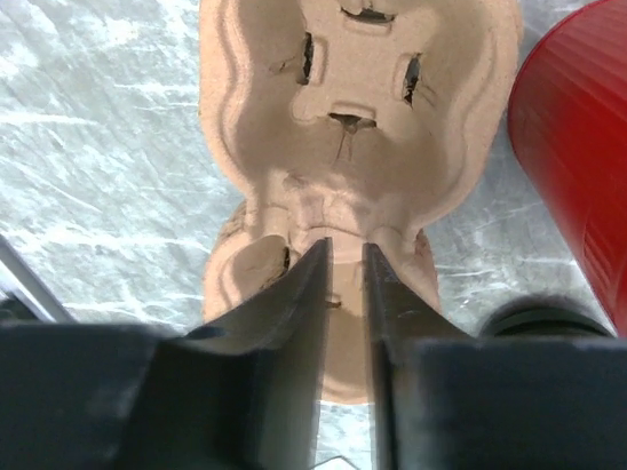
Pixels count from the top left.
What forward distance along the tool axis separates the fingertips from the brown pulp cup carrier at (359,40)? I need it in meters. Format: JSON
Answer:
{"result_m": 0.066}
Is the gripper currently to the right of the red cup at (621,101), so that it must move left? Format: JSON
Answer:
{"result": false}
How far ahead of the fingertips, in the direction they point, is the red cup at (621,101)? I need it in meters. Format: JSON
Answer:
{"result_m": 0.025}
